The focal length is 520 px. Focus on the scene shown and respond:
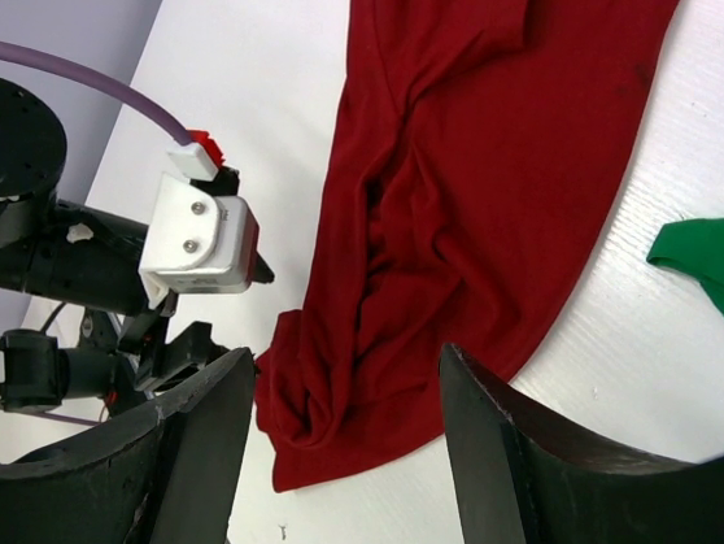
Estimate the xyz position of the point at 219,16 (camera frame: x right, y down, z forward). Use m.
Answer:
(-0.154, -0.276, 0.561)

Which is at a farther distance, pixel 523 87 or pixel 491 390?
pixel 523 87

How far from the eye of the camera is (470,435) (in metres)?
0.11

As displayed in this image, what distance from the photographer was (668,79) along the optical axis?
0.28 meters

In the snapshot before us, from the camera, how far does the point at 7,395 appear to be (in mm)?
518

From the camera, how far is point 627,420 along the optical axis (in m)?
0.28

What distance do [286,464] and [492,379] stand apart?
34.2 centimetres

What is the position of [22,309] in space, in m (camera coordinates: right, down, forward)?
(-0.572, 0.064, 0.857)

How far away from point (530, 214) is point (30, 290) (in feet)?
0.93

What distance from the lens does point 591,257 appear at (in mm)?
295

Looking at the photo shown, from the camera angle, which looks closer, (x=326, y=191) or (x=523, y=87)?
(x=523, y=87)

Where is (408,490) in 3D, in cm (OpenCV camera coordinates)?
(3.3, 15.6, 36.0)

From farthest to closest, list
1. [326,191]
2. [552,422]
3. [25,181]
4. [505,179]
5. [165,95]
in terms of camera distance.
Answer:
1. [165,95]
2. [326,191]
3. [505,179]
4. [25,181]
5. [552,422]

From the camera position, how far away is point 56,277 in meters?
0.27

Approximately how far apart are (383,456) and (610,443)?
0.31 metres

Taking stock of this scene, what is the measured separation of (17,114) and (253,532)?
395 millimetres

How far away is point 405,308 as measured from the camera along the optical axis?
13.50 inches

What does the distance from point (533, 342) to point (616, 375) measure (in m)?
0.05

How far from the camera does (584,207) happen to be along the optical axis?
292 millimetres

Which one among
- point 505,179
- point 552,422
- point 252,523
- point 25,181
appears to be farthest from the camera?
point 252,523

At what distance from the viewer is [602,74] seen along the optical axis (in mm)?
293

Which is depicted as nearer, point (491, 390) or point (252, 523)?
point (491, 390)

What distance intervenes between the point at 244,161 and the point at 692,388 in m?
0.42
